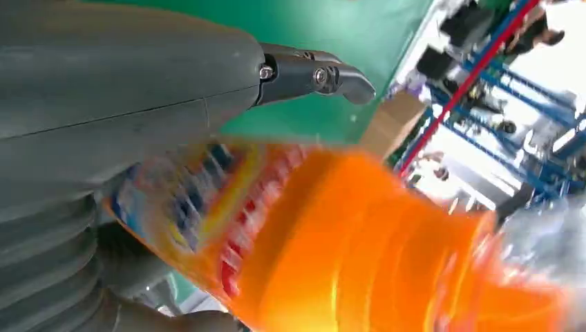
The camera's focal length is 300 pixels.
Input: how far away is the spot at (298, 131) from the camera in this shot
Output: 644 mm
